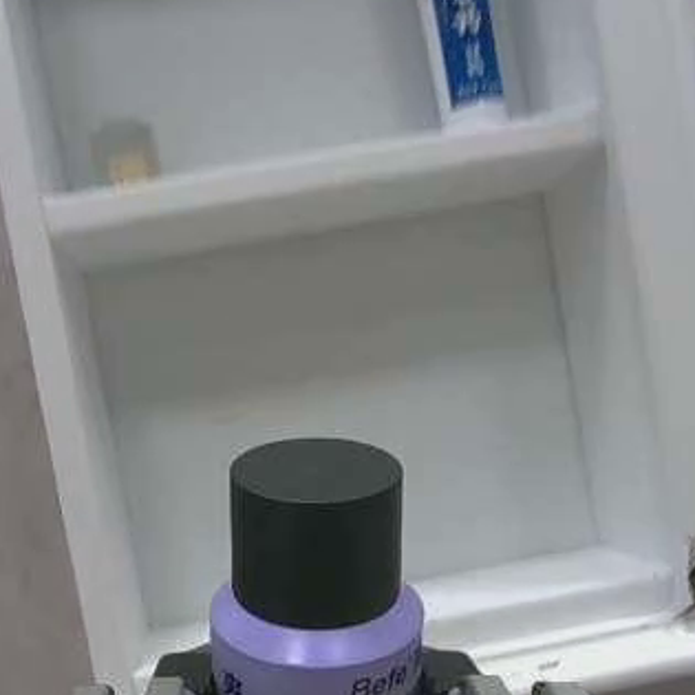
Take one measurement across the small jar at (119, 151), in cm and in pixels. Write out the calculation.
Actual span ~ 3.4 cm
Edge pixels: (88, 157), (156, 146)
Span in the image = sqrt((156 - 88)**2 + (157 - 146)**2) = 69 px
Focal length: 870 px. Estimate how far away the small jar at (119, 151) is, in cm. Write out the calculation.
Distance from the camera = focal length * actual span / span in the image = 870 * 3.4 / 69 = 42.9 cm
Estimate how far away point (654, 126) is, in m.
0.381
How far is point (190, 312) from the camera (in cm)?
48.3
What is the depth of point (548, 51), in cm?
42.4
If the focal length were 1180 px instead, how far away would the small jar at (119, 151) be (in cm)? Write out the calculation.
Distance from the camera = focal length * actual span / span in the image = 1180 * 3.4 / 69 = 58.1 cm
